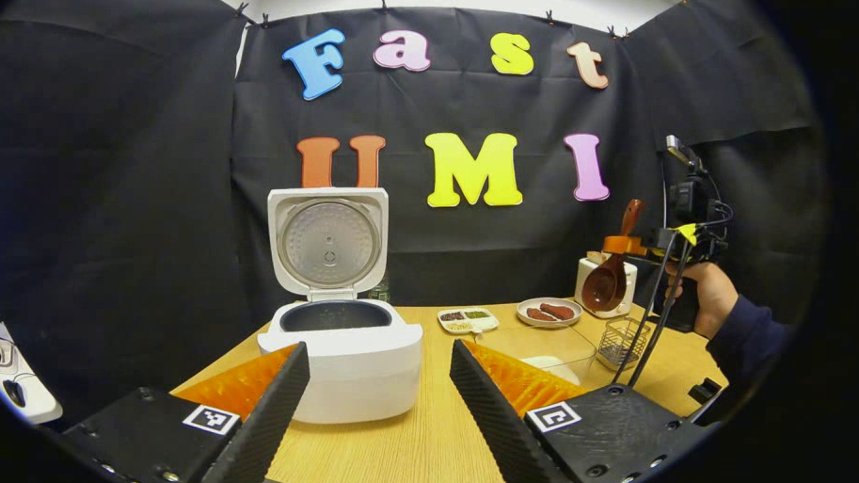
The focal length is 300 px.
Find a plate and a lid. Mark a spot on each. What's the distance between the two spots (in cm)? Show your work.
Plate: at (554, 301), depth ~ 76.9 cm
Lid: at (328, 221), depth ~ 54.0 cm
Offset across the image ~ 66.9 cm
Depth offset = 76.9 - 54.0 = 22.9 cm
Distance = sqrt(offset across the image**2 + depth offset**2) = sqrt(66.9**2 + 22.9**2) = 70.7 cm
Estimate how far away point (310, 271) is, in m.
0.55
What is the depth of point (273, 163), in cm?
98.2
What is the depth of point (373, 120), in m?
0.98
